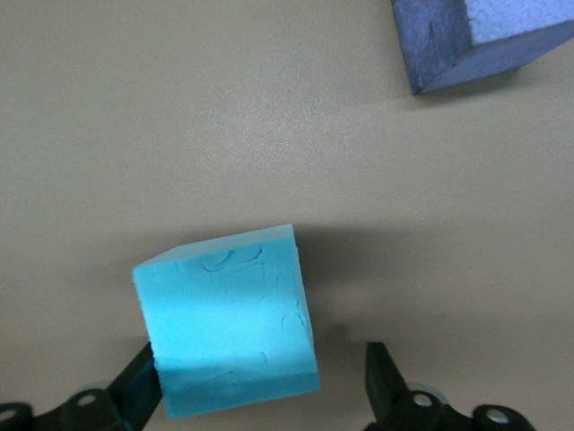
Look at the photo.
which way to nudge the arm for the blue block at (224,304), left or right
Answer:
I'm going with left.
